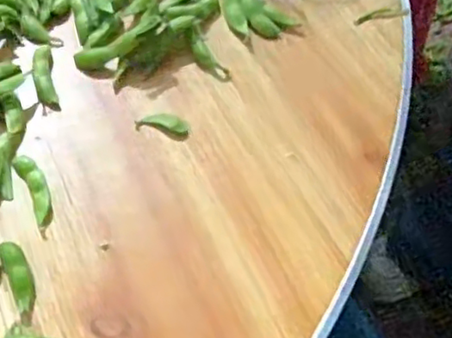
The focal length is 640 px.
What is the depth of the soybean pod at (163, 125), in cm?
40.0
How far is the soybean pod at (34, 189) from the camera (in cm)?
37.0
